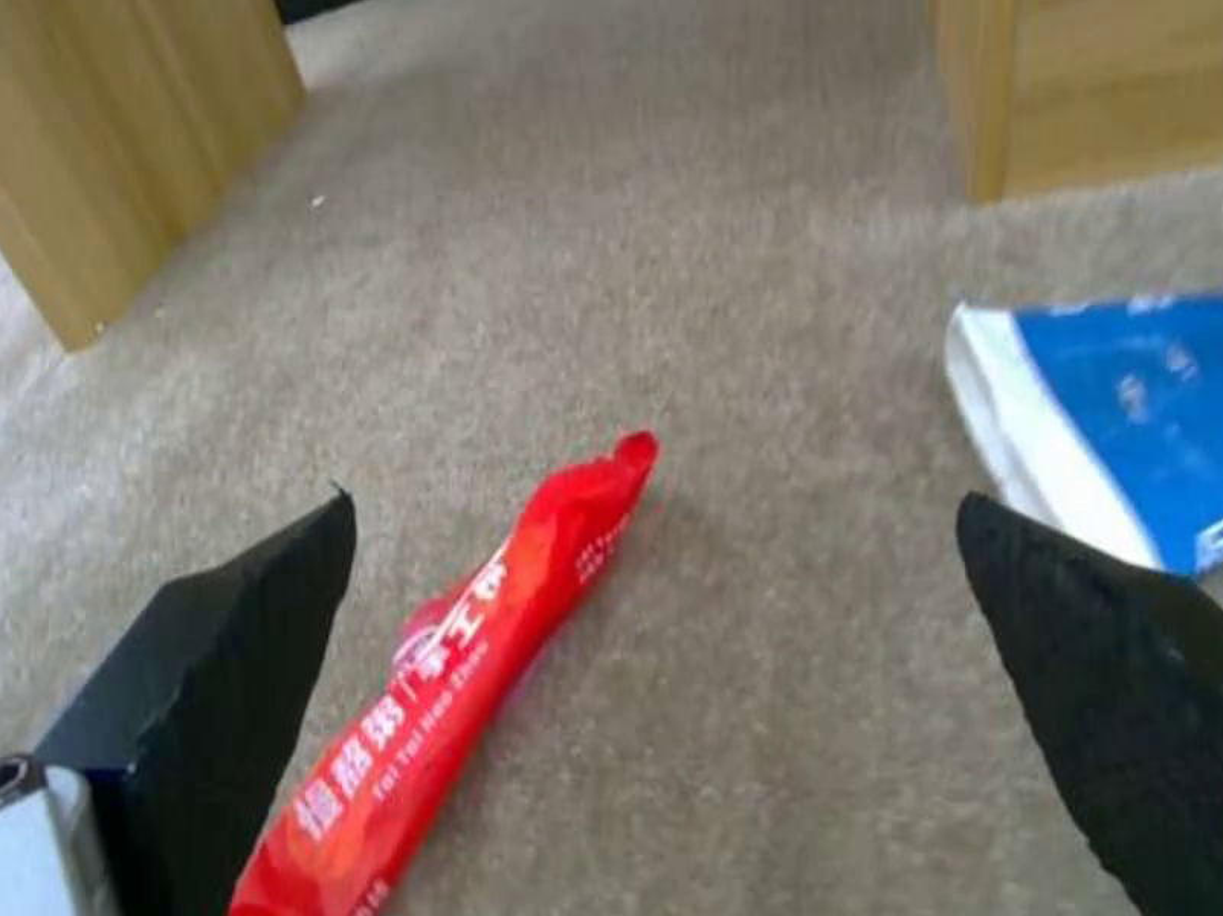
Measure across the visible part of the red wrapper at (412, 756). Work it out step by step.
Real span ≈ 4.1 cm
Edge pixels: (355, 719), (453, 783)
Span in the image = √((453 - 355)² + (783 - 719)²) = 117 px
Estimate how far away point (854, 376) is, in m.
0.365
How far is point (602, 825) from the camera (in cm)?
26.5
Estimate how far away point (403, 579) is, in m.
0.372
